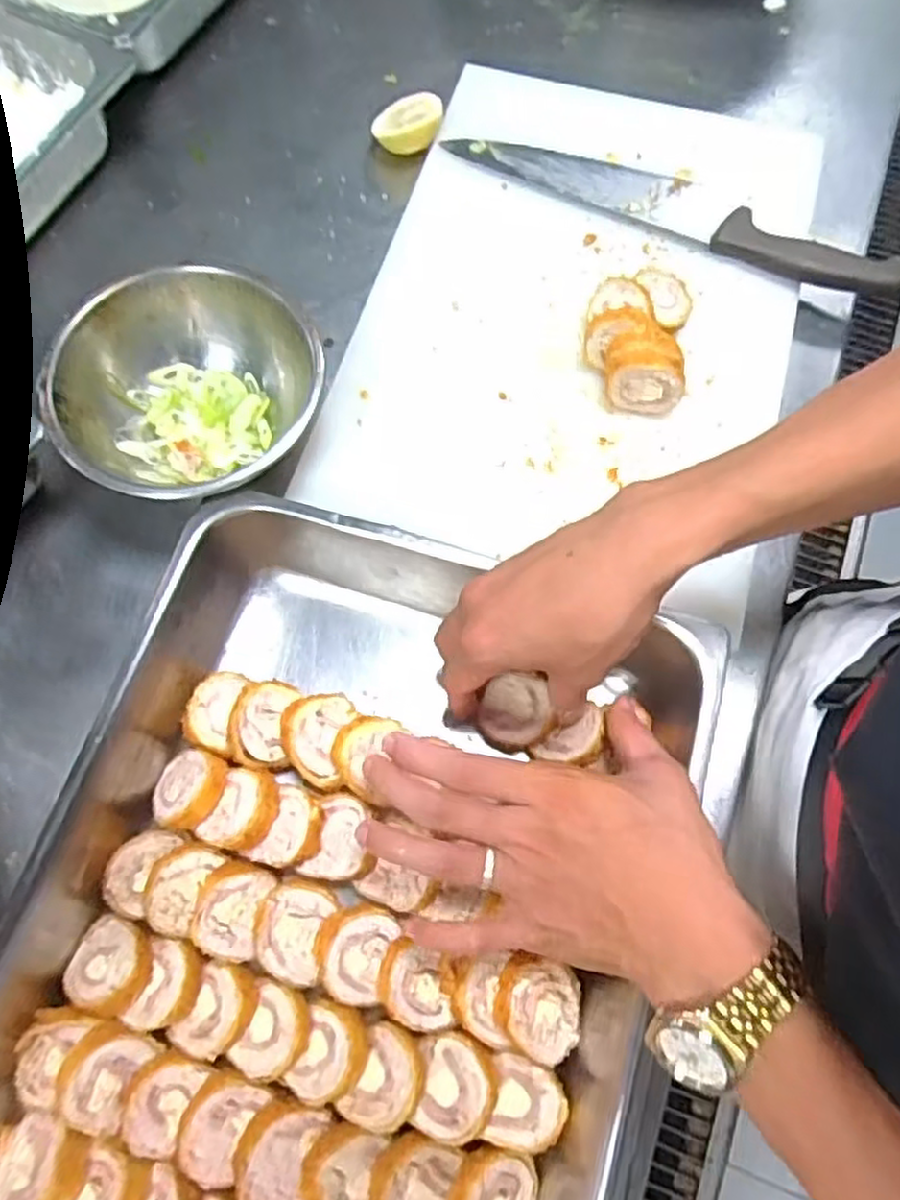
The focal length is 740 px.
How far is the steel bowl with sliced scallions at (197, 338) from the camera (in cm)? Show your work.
Edge pixels: (38, 382), (325, 382)
True size ≈ 18.9 cm
Size in the image = 325 - 38 = 287 px
Distance = focal length × true size / size in the image = 740 × 18.9 / 287 = 48.7 cm
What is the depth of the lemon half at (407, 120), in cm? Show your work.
Edge pixels: (371, 124), (441, 124)
True size ≈ 5.8 cm
Size in the image = 441 - 371 = 70 px
Distance = focal length × true size / size in the image = 740 × 5.8 / 70 = 61.3 cm
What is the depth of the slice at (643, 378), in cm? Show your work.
Edge pixels: (644, 332), (644, 416)
True size ≈ 5.7 cm
Size in the image = 416 - 332 = 84 px
Distance = focal length × true size / size in the image = 740 × 5.7 / 84 = 50.2 cm
